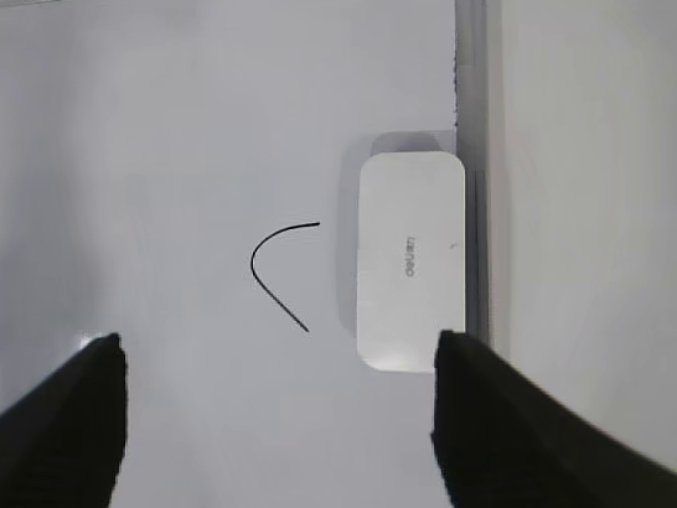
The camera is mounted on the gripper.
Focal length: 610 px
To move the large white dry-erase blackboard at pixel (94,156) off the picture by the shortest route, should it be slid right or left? Left
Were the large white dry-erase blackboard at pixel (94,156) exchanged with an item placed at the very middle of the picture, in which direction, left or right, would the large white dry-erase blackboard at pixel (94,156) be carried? Right
